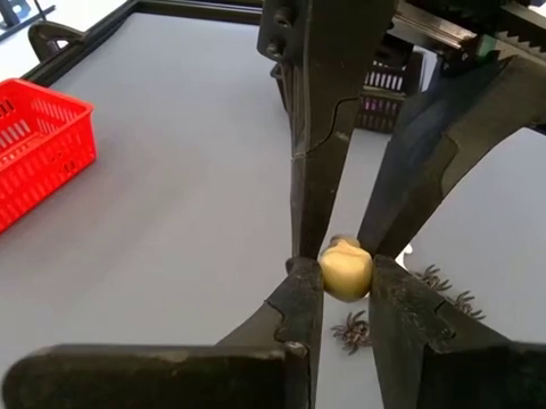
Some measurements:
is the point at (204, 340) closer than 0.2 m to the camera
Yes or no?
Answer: No
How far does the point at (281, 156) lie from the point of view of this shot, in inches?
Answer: 14.8 in
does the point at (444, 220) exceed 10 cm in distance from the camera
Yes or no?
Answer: Yes
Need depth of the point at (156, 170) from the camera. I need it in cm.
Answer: 36.5 cm
